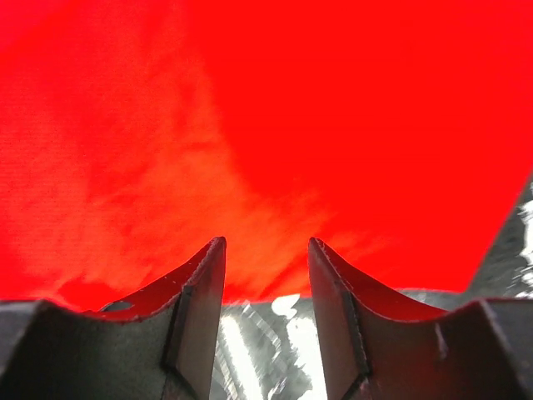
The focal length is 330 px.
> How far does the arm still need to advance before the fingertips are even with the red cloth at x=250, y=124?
0.084 meters.
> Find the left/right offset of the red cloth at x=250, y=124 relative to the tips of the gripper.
Left: 0.010 meters.
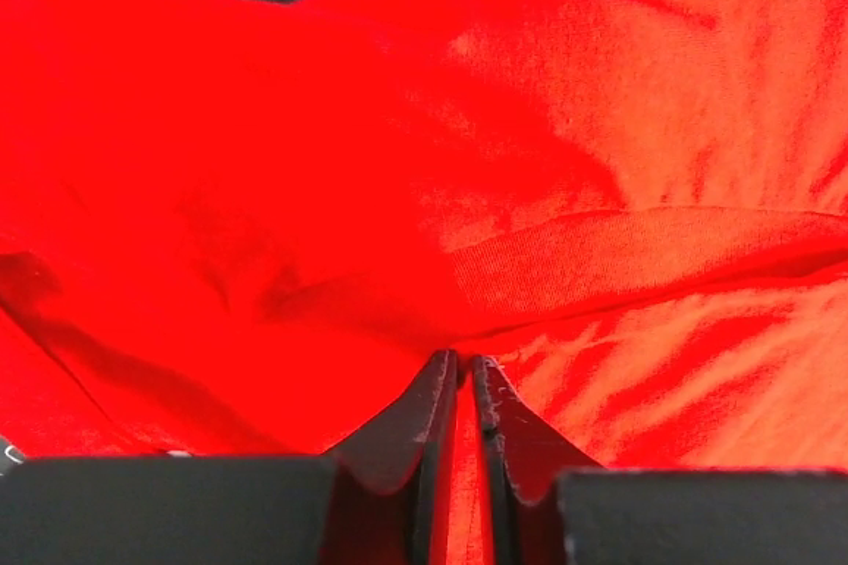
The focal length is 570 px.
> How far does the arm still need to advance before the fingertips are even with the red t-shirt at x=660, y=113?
0.048 meters.
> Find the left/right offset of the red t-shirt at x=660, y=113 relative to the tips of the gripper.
Right: 0.050 meters.
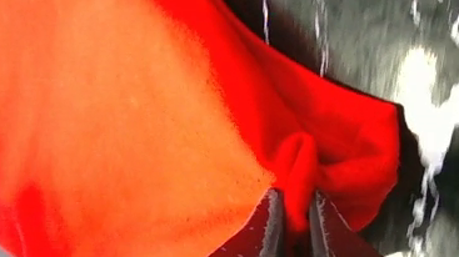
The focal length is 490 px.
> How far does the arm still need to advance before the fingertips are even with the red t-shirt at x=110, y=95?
0.064 meters.
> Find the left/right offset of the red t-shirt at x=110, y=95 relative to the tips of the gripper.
Left: 0.077 meters.
